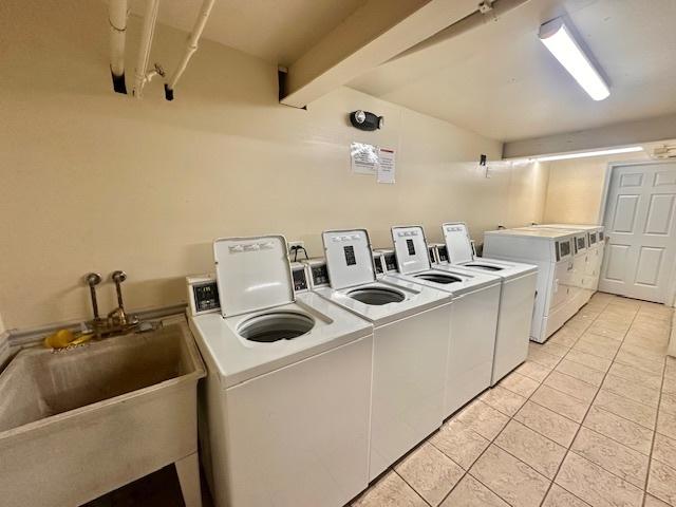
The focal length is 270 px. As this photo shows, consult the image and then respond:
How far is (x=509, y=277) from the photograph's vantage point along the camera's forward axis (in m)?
1.87

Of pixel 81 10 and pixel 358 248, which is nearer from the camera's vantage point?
pixel 81 10

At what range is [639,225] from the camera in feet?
12.5

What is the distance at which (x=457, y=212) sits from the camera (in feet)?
9.62

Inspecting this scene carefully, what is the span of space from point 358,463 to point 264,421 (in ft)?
1.97

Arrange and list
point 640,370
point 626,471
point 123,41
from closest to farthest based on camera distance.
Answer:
point 123,41 < point 626,471 < point 640,370

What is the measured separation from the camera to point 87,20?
1.11 m

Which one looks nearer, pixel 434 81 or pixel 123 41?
pixel 123 41

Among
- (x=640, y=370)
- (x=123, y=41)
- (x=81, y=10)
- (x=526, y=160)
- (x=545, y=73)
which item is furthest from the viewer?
(x=526, y=160)

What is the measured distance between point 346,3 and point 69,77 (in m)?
1.17

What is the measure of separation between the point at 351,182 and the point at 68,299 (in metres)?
1.72

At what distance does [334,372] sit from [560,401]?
74.4 inches

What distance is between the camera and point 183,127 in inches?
53.5

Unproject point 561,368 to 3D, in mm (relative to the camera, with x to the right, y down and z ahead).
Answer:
(1902, 976, 2295)

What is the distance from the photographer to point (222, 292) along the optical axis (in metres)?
1.29

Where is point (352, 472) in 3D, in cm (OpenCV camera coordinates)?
(6, 98, 120)

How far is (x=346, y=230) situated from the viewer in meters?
1.81

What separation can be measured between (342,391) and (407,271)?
1.16 metres

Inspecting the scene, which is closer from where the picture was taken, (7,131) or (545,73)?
(7,131)

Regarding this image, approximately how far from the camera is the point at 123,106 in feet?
3.97

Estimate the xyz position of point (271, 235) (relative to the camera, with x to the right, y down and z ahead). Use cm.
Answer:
(-37, -10, 150)

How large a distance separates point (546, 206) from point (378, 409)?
4810mm

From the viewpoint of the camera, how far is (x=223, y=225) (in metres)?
1.54
